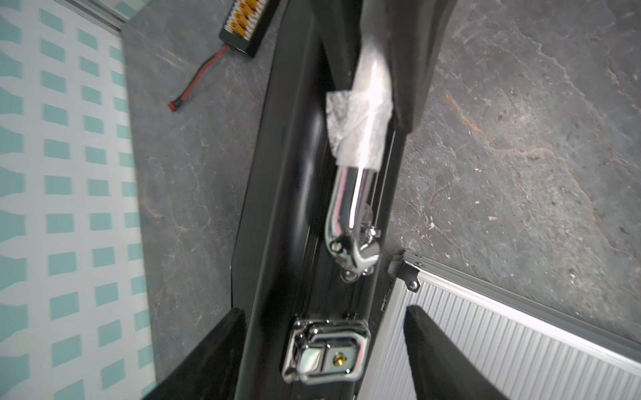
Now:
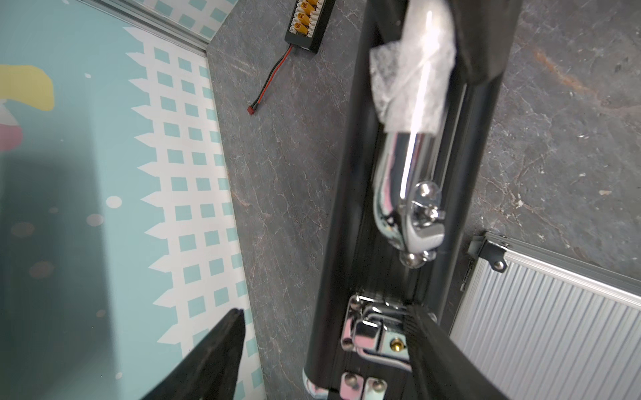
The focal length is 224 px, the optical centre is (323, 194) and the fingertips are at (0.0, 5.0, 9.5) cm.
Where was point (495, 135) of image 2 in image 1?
[414, 162]
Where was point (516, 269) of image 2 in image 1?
[427, 288]
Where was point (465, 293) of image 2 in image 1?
[384, 312]
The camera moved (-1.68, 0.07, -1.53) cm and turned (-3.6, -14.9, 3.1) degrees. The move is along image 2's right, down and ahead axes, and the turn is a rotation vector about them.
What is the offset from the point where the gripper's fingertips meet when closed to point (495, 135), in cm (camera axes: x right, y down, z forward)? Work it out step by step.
Same point in image 1: (414, 162)
Lens distortion: small
Without the rotation = (414, 162) rotated by (3.6, 14.9, -3.1) degrees = (491, 134)
Shift in x = 491 − 495 = -4 px, too small to triangulate
Depth ≈ 23.1 cm
Right of the camera ≈ 17.7 cm
Down from the camera ≈ -5.6 cm
Offset = (right, down, depth) − fingertips = (17.7, -5.6, 23.1) − (0.0, 5.0, 9.5) = (17.7, -10.6, 13.6) cm
Between the fingers? no
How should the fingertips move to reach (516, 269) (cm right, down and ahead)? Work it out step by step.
Same point in image 1: (427, 288)
Lens distortion: small, but non-square pixels can throw off triangulation
Depth ≈ 17.6 cm
Right of the camera ≈ 15.1 cm
Down from the camera ≈ 5.6 cm
Offset = (right, down, depth) − fingertips = (15.1, 5.6, 17.6) − (0.0, 5.0, 9.5) = (15.1, 0.6, 8.1) cm
Between the fingers? no
